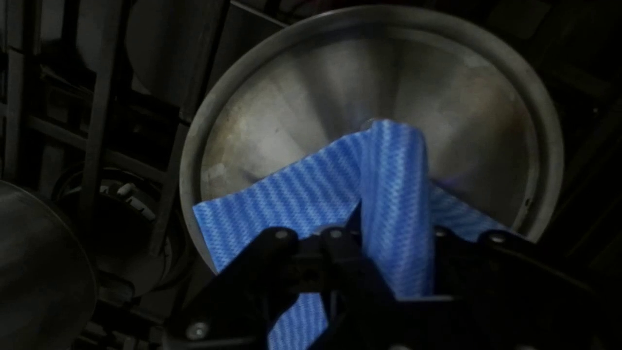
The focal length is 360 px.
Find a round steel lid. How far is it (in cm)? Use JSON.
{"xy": [292, 131], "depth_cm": 18.6}
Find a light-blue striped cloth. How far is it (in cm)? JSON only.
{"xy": [398, 184], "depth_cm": 12.9}
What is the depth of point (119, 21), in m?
0.185
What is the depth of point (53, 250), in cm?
21.3
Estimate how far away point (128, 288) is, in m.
0.264
